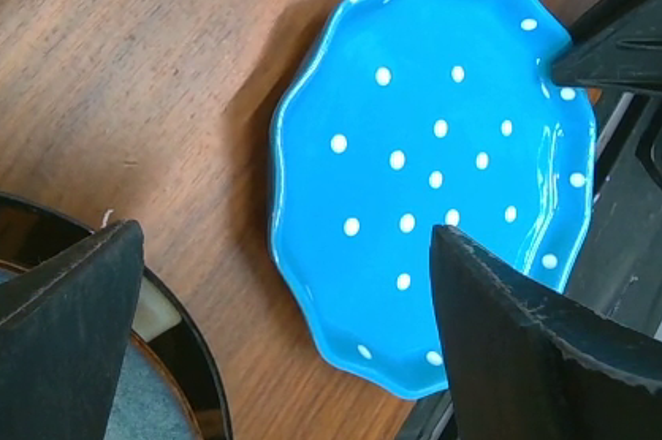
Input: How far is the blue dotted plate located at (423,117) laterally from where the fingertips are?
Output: 57 mm to the right, roughly.
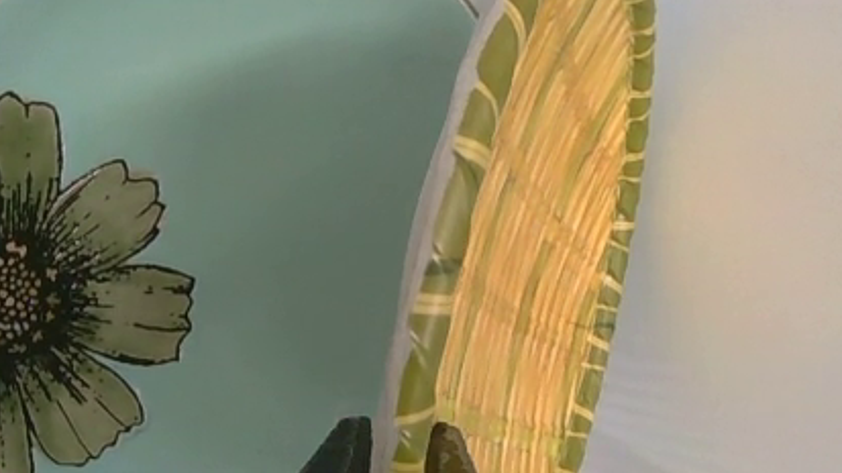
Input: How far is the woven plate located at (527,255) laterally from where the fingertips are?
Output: 28 mm to the right, roughly.
